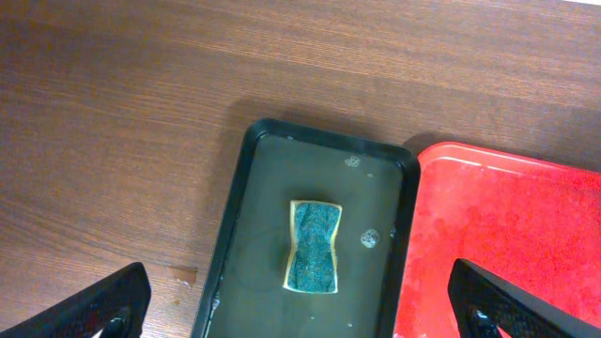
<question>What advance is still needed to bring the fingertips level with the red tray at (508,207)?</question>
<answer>0.221m forward.</answer>
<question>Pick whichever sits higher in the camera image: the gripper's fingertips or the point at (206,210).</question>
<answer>The point at (206,210) is higher in the camera image.</answer>
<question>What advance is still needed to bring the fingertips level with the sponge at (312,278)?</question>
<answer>0.155m forward.</answer>
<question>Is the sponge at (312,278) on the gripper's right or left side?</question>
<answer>Pretty sure it's right.</answer>
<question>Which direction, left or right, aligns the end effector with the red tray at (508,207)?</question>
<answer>For the red tray at (508,207), it's right.</answer>
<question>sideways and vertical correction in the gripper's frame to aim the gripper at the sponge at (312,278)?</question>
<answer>Move 0.012m right and 0.160m down.</answer>
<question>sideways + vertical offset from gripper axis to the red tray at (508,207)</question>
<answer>Shift 0.238m right and 0.119m down.</answer>
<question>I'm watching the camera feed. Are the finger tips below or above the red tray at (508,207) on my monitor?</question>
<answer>The finger tips appear below the red tray at (508,207) in the photo.</answer>
